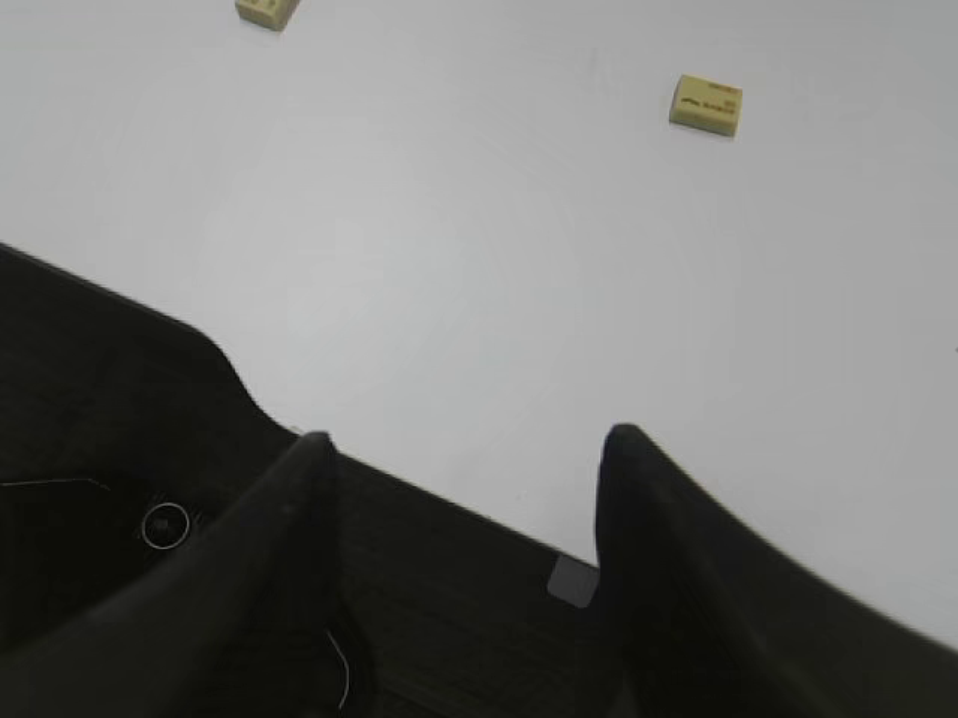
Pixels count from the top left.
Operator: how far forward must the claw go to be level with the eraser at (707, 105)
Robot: I'd say 27.2 cm.
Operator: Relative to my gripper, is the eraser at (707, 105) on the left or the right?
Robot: That's right.
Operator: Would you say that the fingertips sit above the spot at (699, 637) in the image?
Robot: Yes.
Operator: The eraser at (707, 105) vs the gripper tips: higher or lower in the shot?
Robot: The eraser at (707, 105) is higher in the shot.
